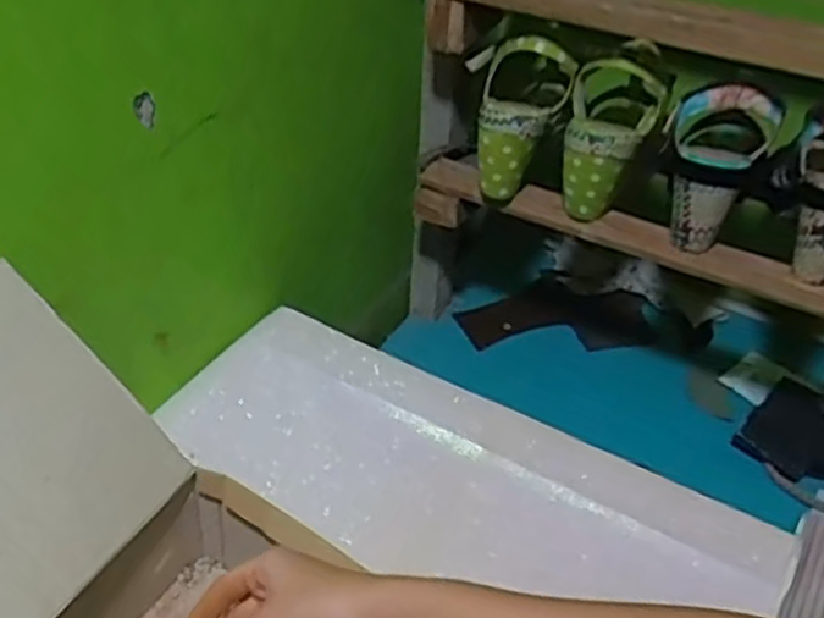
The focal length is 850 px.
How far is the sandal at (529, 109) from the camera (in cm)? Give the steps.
Edges: (561, 47), (480, 194)
Real size ~ 15.4 cm
Size in pixels = sqrt((561 - 480)**2 + (194 - 47)**2) = 168 px
Depth = focal length * real size / size in pixels = 850 * 15.4 / 168 = 77.9 cm
